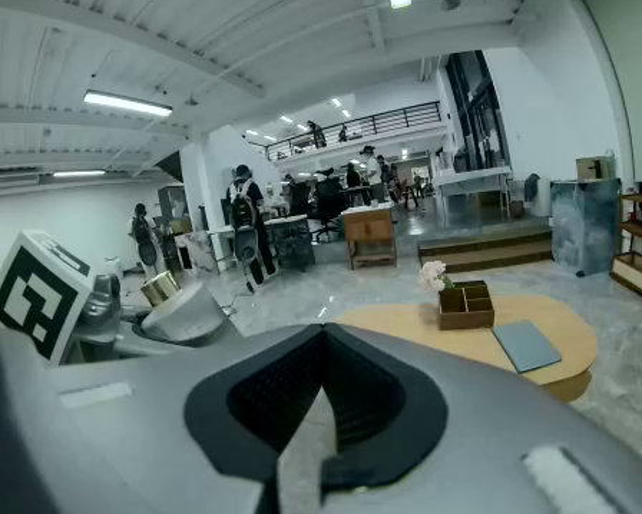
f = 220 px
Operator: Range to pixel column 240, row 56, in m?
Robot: ~1.756 m
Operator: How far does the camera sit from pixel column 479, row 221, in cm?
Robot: ~253.0 cm
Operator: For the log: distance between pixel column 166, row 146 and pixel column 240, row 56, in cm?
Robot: ~307.0 cm
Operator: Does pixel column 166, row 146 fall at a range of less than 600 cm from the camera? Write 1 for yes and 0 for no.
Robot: 1
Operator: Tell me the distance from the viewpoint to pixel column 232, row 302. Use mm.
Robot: ~2395 mm
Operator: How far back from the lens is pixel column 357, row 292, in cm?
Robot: ~212.6 cm
